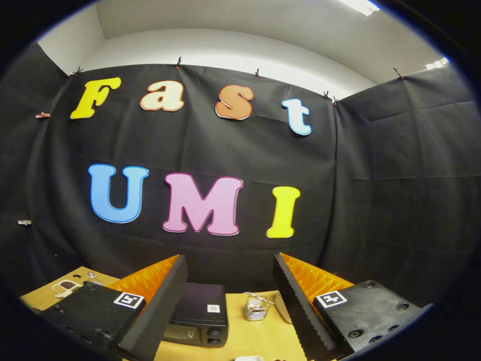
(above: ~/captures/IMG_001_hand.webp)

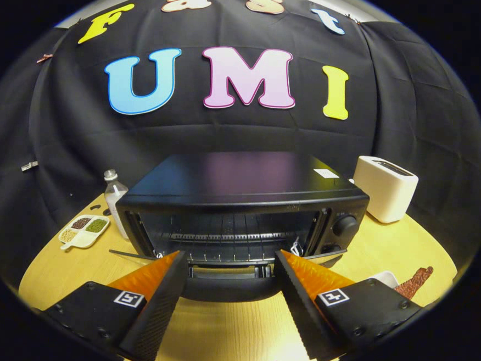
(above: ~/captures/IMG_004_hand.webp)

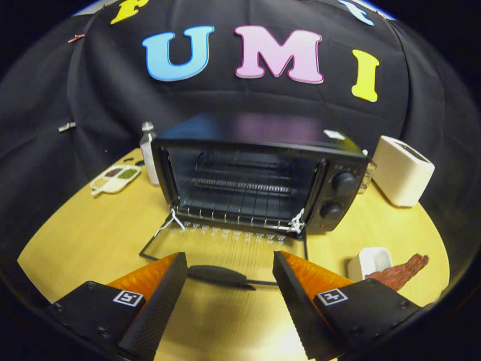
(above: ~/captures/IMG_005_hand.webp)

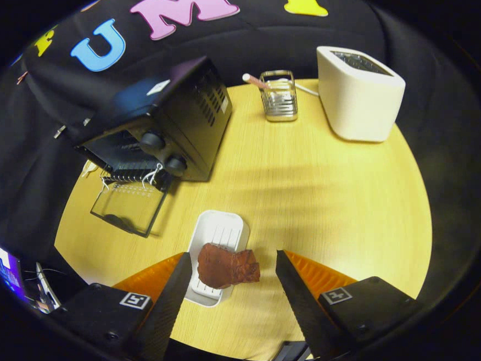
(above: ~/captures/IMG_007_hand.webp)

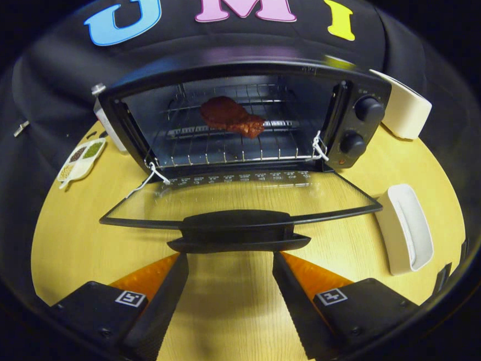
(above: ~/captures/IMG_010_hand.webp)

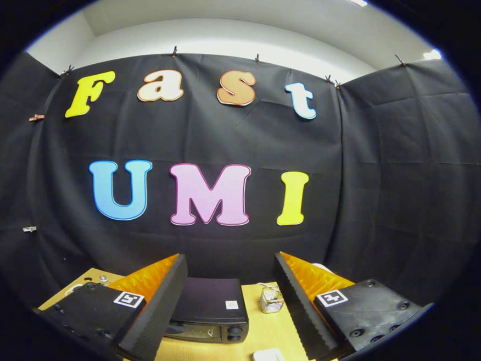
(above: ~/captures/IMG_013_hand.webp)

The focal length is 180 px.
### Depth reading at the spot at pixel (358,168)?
854 mm

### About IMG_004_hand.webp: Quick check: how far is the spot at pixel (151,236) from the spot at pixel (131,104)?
638 mm

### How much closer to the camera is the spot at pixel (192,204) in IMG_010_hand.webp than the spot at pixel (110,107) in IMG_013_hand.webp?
471 mm

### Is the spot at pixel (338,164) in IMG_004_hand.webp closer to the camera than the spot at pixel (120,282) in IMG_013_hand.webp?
nope

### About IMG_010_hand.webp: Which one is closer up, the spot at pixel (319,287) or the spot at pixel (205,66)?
the spot at pixel (319,287)

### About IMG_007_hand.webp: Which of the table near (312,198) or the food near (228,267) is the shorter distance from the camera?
the food

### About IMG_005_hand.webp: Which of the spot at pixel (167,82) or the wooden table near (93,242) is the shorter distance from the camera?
the wooden table near (93,242)

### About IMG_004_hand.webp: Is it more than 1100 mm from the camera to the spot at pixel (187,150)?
nope

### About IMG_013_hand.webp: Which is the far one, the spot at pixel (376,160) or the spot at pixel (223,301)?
the spot at pixel (376,160)

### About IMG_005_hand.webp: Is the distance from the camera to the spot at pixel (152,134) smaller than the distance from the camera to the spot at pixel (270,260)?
nope

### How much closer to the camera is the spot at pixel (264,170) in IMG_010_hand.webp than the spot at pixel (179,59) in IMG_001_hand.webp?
615 mm

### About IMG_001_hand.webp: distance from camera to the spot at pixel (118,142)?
728 mm

